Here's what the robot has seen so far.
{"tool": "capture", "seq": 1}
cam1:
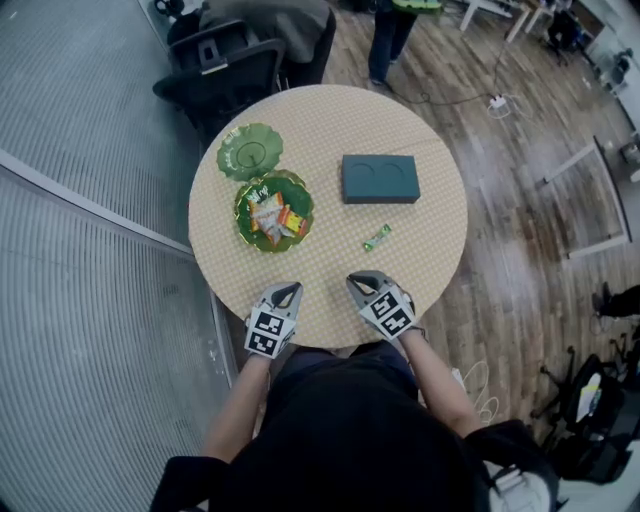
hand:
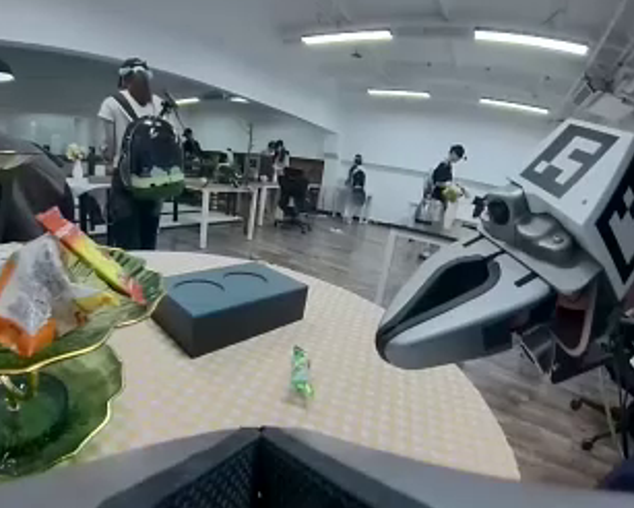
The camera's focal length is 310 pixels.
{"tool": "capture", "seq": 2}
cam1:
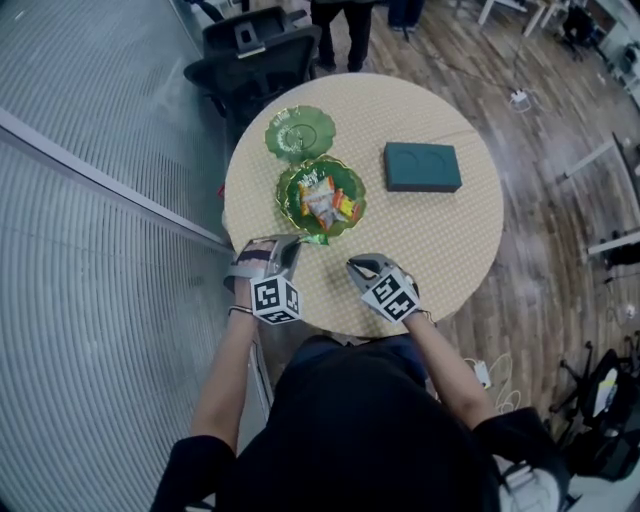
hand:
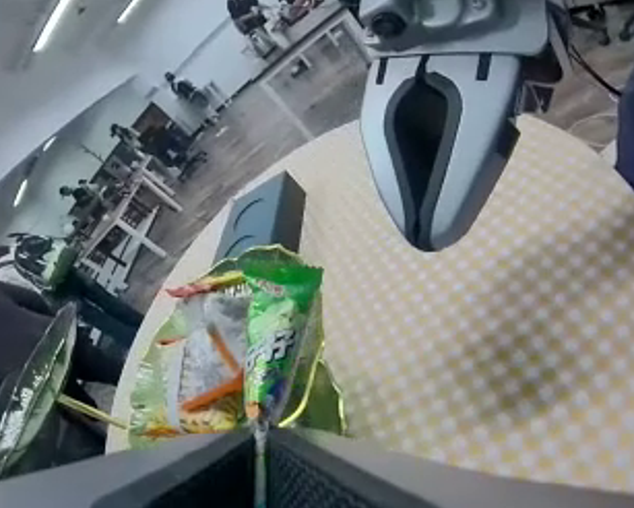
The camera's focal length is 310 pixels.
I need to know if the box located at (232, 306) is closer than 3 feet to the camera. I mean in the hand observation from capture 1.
Yes
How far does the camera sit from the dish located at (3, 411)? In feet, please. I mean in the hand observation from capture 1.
0.6 feet
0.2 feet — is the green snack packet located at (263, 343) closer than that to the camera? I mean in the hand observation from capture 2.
No
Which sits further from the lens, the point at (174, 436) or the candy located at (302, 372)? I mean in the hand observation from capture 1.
The candy located at (302, 372)
